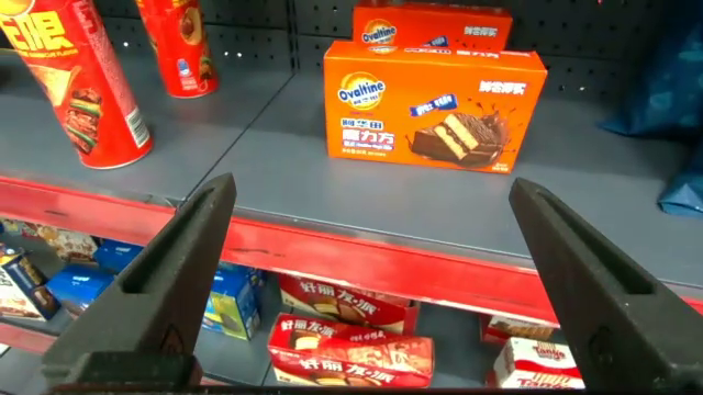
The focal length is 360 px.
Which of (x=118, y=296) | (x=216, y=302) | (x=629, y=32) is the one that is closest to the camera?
(x=118, y=296)

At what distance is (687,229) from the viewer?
0.29 meters

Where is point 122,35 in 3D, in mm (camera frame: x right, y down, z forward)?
(-344, -246, 541)

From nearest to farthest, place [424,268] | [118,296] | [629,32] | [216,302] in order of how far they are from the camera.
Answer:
[118,296] < [424,268] < [629,32] < [216,302]

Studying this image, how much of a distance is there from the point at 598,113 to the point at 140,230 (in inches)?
21.25

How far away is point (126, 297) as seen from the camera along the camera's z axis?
2.86 inches

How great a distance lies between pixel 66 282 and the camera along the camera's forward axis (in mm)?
576

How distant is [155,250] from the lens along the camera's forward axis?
0.09 meters

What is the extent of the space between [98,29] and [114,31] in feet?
1.03

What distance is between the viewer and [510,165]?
34.9cm

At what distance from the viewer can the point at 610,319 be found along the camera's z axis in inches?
3.00

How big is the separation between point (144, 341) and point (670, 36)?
514mm

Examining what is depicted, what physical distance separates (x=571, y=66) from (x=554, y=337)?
1.338ft

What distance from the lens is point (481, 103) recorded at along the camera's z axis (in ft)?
1.04

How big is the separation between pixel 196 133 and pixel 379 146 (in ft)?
0.67

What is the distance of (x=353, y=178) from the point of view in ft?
1.12

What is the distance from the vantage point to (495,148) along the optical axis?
13.47 inches

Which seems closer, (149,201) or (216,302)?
(149,201)

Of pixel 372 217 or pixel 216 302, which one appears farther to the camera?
pixel 216 302

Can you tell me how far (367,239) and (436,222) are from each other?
0.205 feet

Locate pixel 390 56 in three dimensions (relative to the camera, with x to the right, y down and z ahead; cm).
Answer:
(3.6, -11.9, 30.2)

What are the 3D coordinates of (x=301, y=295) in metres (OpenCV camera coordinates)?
(-0.083, 0.178, 0.641)

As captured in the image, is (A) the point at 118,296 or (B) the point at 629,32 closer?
(A) the point at 118,296
